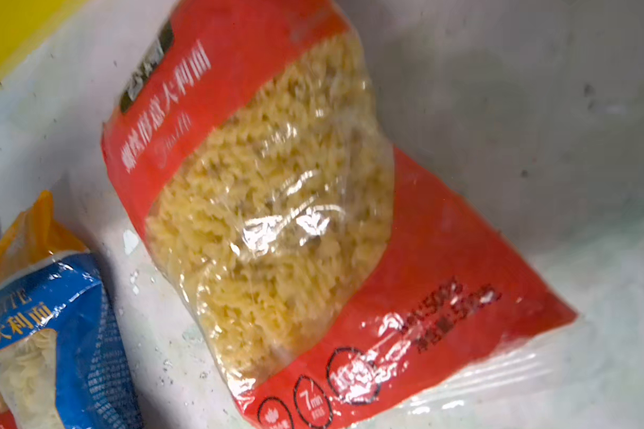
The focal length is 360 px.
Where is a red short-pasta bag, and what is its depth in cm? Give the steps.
Pixel: (351, 286)
Edges: (160, 33), (426, 388)
Span in the image = sqrt((426 - 160)**2 + (388 - 33)**2) = 444 px
Physical span ~ 18.9 cm
Distance from the camera = focal length * physical span / span in the image = 360 * 18.9 / 444 = 15.3 cm
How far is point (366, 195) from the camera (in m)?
0.137
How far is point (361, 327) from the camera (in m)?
0.134
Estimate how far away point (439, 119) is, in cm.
16.5
